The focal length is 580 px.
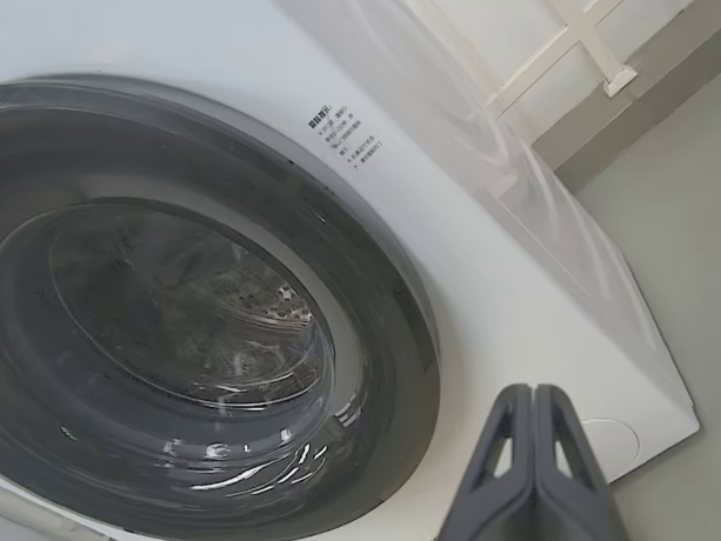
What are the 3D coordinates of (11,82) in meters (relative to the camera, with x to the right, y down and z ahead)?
(-0.209, -0.114, 0.419)

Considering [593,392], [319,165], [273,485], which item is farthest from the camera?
[273,485]

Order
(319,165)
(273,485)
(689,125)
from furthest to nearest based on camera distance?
(689,125) → (273,485) → (319,165)

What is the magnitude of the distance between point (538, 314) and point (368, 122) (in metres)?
0.200

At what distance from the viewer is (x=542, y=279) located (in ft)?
1.458

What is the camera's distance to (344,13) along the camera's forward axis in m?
0.484

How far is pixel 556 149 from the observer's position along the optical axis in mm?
1054

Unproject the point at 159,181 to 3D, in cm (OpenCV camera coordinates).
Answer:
(-12.8, -5.8, 42.8)

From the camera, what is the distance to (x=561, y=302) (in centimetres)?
45.1

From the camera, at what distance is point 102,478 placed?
0.622 m

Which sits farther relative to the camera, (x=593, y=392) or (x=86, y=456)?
(x=86, y=456)

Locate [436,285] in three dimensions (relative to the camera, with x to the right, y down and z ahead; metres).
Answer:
(0.061, 0.012, 0.464)

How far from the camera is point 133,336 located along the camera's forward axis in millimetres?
575

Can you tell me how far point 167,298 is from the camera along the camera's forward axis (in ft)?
1.775

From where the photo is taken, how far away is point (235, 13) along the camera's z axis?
1.291 feet

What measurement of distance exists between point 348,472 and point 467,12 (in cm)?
87.1

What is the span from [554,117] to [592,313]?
76.3 centimetres

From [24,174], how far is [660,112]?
92.7 cm

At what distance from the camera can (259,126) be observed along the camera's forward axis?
16.49 inches

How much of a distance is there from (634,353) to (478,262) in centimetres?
17.6

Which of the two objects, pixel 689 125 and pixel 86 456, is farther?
pixel 689 125

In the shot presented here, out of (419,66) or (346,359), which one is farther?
(419,66)

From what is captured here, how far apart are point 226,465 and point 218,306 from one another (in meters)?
0.181
